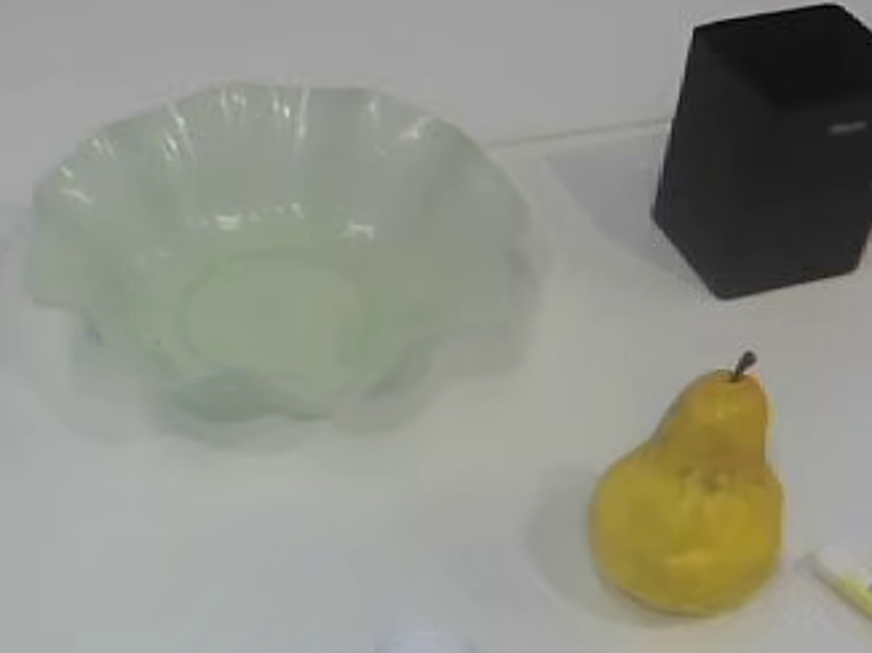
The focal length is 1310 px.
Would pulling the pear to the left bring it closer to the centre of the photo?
yes
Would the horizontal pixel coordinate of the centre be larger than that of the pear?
no
